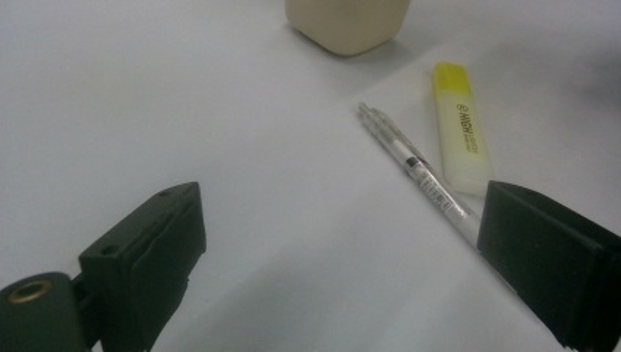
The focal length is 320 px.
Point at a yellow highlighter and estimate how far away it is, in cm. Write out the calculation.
Location: (466, 163)
Opposite edges: (439, 132), (479, 126)
Size in pixels = sqrt((479 - 439)^2 + (132 - 126)^2) = 40 px
Real size ≈ 2.3 cm
Distance = focal length * real size / size in pixels = 320 * 2.3 / 40 = 18.4 cm
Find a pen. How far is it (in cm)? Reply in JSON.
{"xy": [465, 219], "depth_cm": 15.8}
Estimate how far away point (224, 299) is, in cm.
12.9
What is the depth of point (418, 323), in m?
0.132
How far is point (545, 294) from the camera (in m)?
0.072
